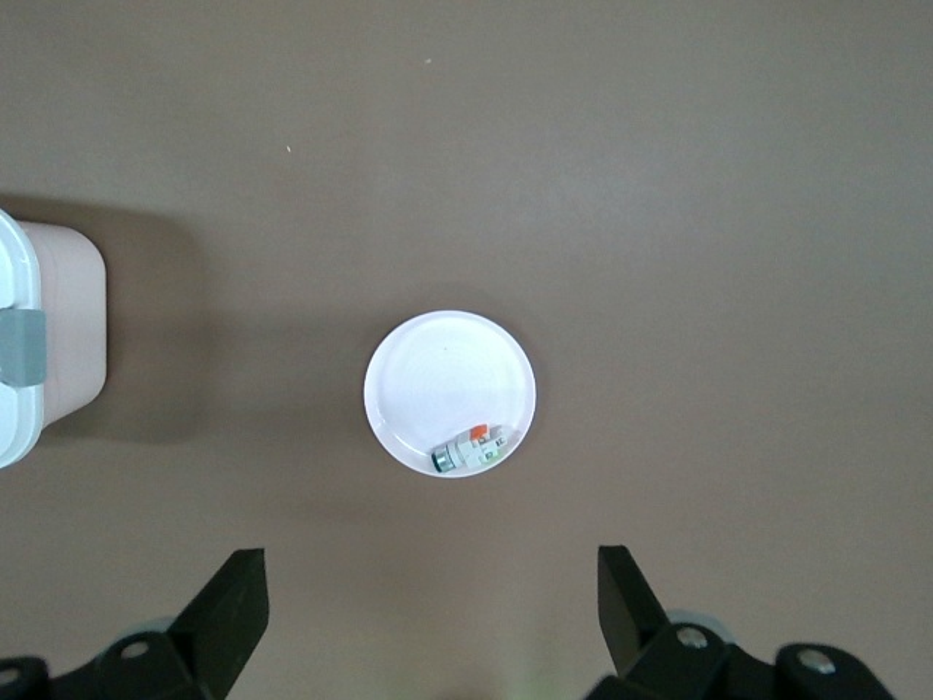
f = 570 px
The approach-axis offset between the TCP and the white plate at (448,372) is 44.9 cm.
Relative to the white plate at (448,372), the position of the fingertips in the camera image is lower.
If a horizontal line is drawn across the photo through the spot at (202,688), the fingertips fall above it.
